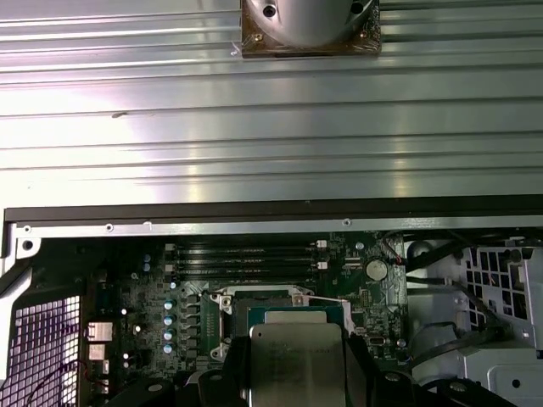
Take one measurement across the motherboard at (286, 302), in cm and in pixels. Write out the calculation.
Actual size: about 28.3 cm
Opposite edges: (118, 311), (406, 297)
Size in the image = sqrt((406 - 118)^2 + (311 - 297)^2) = 288 px
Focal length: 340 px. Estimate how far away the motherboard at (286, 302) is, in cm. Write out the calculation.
Depth = focal length * actual size / size in the image = 340 * 28.3 / 288 = 33.4 cm
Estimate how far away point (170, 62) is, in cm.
39.7
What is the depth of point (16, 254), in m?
0.198
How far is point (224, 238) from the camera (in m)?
0.342
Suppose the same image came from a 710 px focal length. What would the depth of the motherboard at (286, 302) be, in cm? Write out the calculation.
Depth = focal length * actual size / size in the image = 710 * 28.3 / 288 = 69.8 cm
